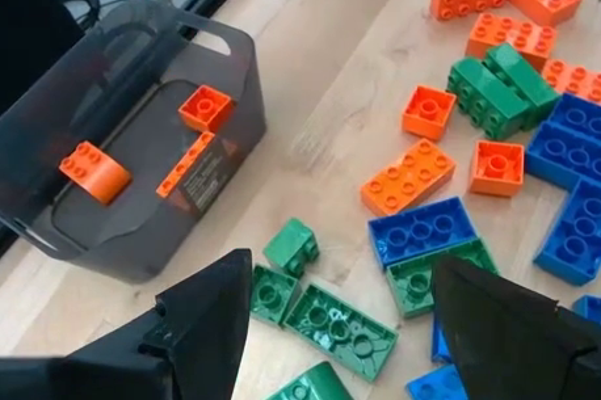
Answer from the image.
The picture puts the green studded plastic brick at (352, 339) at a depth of 267 mm.
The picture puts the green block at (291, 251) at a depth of 283 mm.
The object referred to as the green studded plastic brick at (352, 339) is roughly 67 mm long.
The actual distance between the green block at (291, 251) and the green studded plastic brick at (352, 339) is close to 68 mm.
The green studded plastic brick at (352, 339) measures 33 mm across.
